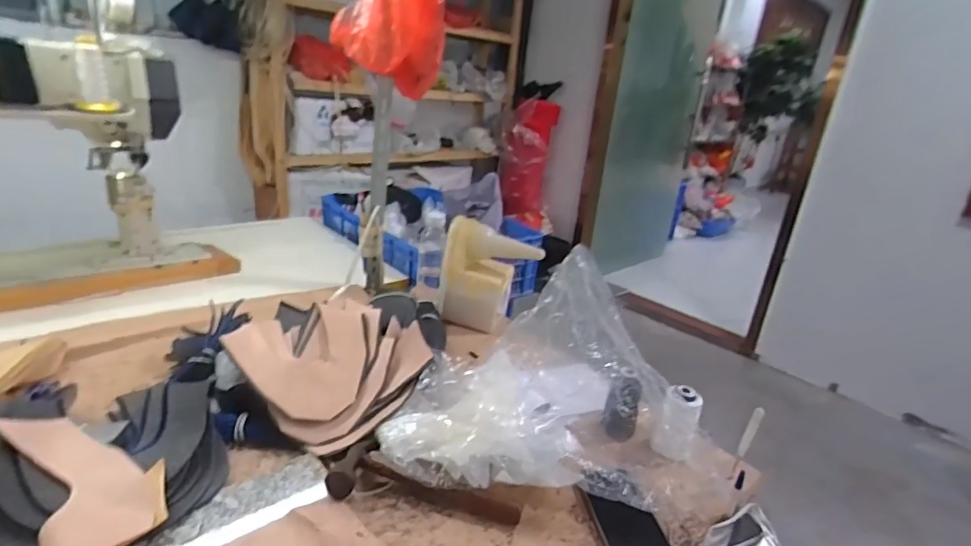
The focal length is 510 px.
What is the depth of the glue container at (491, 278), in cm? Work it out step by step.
Edges: (495, 230), (453, 323)
Real span ≈ 19.9 cm
Apparent span = sqrt((495 - 453)^2 + (323 - 230)^2) = 102 px
Depth = focal length * real span / apparent span = 510 * 19.9 / 102 = 99.5 cm
